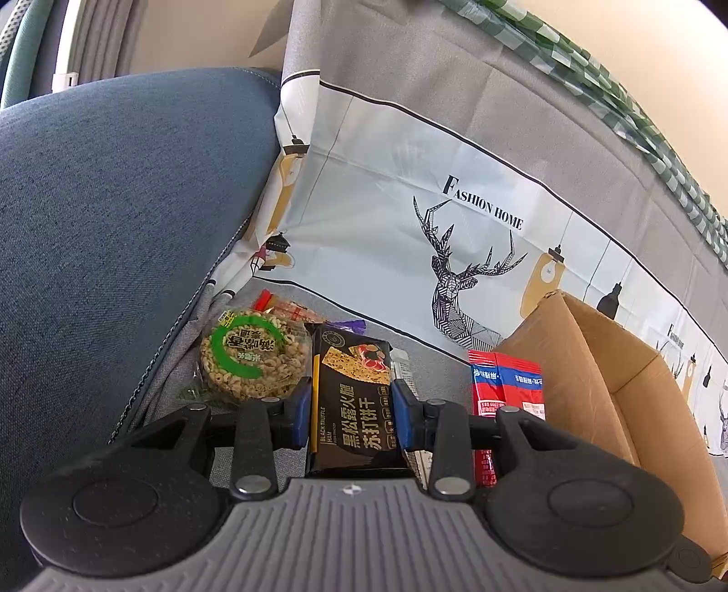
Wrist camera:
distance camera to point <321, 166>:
41 cm.
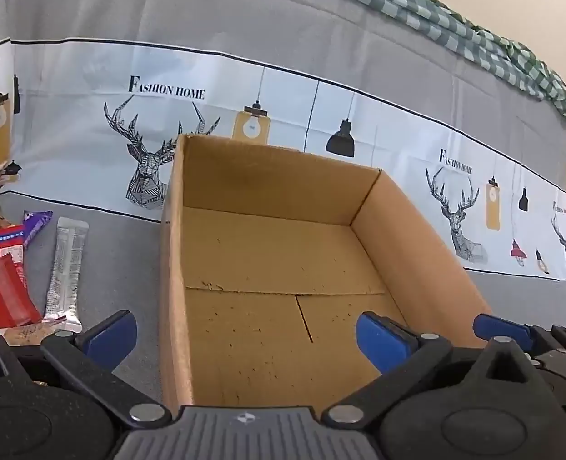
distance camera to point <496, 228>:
72 cm.
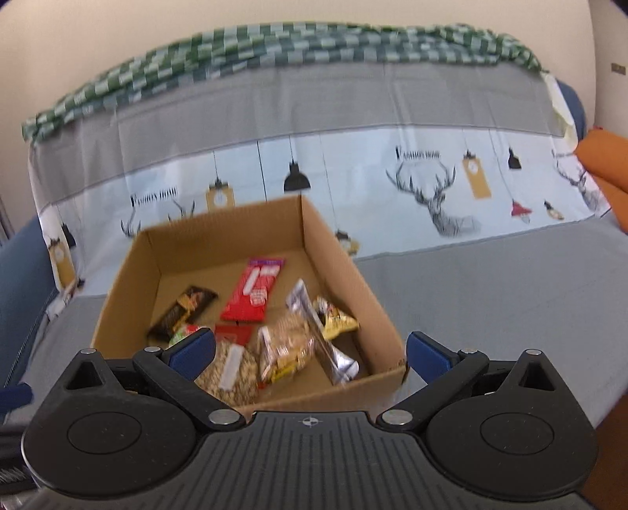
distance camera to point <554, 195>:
62 cm.
